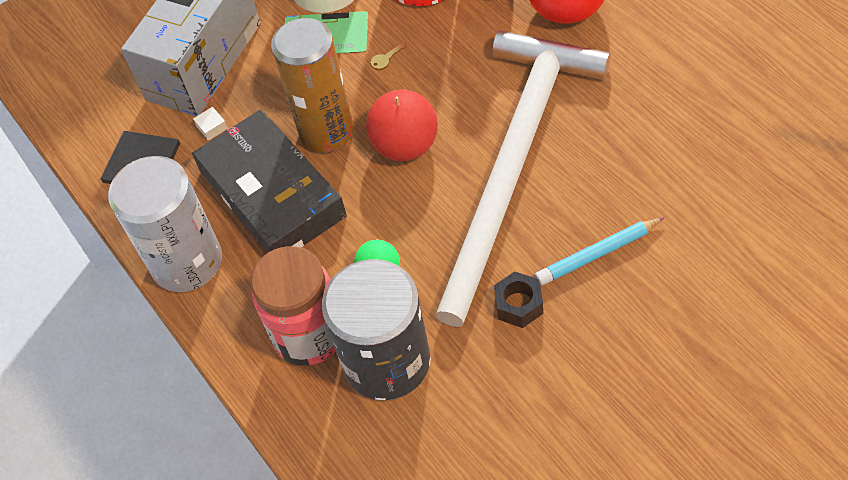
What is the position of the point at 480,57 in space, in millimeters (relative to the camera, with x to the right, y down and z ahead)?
(56, -180, 1126)

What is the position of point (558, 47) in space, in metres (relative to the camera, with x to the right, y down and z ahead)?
(0.128, -0.183, 1.089)

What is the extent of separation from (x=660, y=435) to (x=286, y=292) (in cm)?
31.5

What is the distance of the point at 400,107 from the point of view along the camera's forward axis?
102.5 cm

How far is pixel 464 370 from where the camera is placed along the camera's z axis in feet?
3.116

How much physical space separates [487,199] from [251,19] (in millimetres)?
332

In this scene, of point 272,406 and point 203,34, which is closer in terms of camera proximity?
point 272,406

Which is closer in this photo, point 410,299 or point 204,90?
point 410,299

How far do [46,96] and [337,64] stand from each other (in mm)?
338

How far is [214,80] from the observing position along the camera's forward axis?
3.694ft

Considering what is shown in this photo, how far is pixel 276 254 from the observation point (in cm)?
90.7

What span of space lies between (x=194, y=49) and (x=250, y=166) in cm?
13.0

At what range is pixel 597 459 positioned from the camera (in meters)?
0.898

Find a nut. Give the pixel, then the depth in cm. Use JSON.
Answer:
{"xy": [518, 286], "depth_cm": 97.4}

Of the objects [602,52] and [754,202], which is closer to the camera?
[754,202]

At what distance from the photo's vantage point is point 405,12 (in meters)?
1.167

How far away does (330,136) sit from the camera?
3.474 feet

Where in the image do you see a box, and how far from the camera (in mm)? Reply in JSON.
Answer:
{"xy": [269, 184], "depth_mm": 1029}

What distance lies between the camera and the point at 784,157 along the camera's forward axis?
3.380 feet
